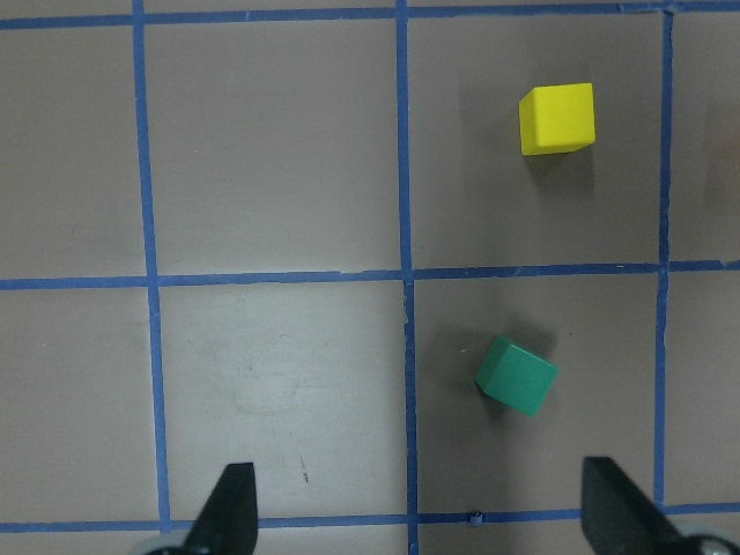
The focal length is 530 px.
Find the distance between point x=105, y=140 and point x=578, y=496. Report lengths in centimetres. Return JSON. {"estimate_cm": 56.1}
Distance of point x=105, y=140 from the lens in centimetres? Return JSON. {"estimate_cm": 49.0}
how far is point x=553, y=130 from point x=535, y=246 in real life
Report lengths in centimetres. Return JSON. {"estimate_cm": 11.0}
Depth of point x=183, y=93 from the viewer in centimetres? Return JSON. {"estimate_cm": 48.8}
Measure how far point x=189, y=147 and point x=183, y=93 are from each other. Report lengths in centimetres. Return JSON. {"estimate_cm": 4.9}
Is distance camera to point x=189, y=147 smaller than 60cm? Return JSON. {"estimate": true}
